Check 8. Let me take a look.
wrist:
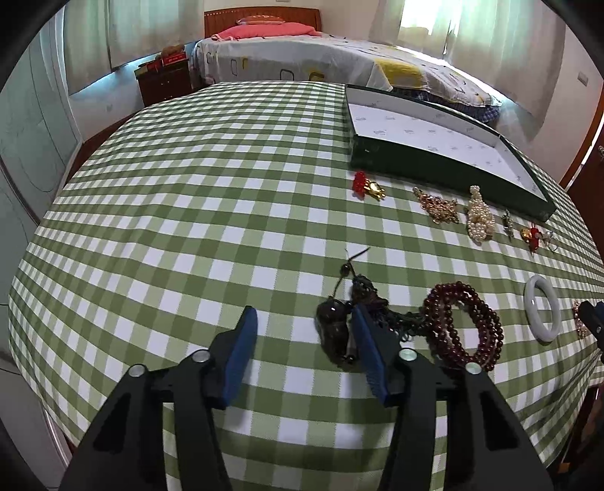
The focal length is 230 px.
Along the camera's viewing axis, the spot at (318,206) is eighteen centimetres out.
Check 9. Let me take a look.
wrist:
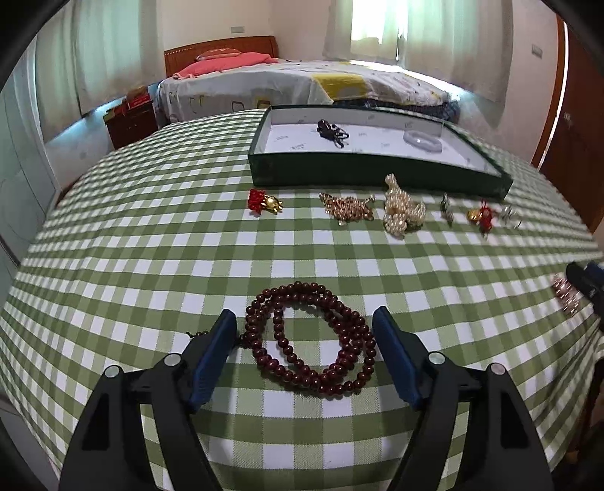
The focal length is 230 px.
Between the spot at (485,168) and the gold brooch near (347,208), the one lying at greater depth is the spot at (485,168).
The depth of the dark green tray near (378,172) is twenty-one centimetres.
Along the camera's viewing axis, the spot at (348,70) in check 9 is eighty-one centimetres out.
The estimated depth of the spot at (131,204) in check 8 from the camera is seventeen centimetres.
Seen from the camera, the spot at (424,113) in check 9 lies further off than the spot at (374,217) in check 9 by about seventy-eight centimetres.
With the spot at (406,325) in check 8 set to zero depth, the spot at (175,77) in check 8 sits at one hundred sixteen centimetres.
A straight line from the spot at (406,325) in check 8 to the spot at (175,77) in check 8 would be two hundred twenty-two centimetres long.
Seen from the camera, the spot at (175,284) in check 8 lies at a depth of thirteen centimetres.
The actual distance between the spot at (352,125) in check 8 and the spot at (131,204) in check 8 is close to twenty-three centimetres.
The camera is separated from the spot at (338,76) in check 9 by fifty-four centimetres.
